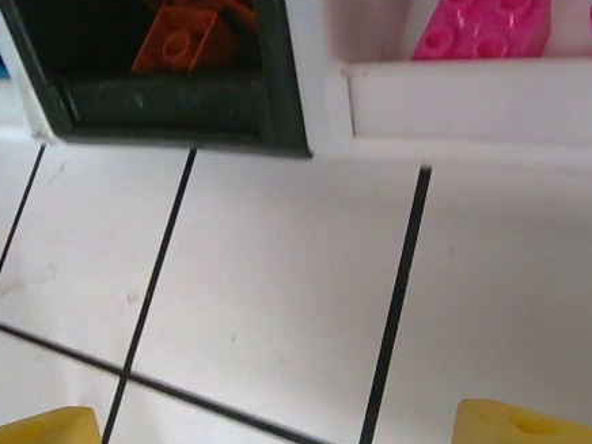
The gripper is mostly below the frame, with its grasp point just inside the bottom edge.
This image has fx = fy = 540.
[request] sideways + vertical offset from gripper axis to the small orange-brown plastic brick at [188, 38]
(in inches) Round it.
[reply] Move the gripper 1 inch left and 2 inches up.
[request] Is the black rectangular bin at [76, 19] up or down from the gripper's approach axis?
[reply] In the gripper's own frame, pointing straight at the black rectangular bin at [76, 19] requires the gripper to move up.
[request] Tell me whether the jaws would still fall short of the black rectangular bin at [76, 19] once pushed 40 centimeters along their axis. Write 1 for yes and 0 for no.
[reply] 0
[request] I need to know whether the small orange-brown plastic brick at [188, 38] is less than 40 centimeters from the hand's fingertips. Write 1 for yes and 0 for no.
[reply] 1
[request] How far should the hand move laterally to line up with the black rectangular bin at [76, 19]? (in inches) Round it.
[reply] I'd say 3 inches left.
